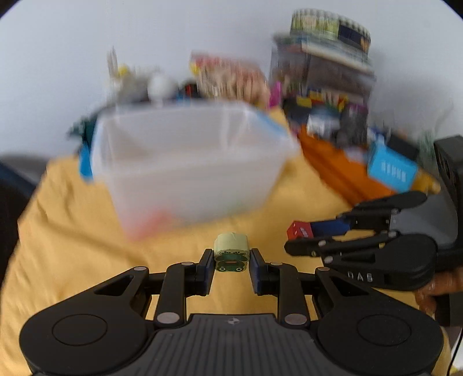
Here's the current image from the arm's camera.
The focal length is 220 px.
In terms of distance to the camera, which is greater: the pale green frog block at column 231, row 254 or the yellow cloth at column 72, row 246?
The yellow cloth.
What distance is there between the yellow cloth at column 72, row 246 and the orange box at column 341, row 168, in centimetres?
52.2 centimetres.
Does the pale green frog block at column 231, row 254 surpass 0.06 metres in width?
No.
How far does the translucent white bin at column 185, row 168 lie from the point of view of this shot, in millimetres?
214 millimetres.
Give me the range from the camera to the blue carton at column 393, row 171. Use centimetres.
31.3 centimetres.
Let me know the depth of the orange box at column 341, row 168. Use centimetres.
43.0 centimetres.
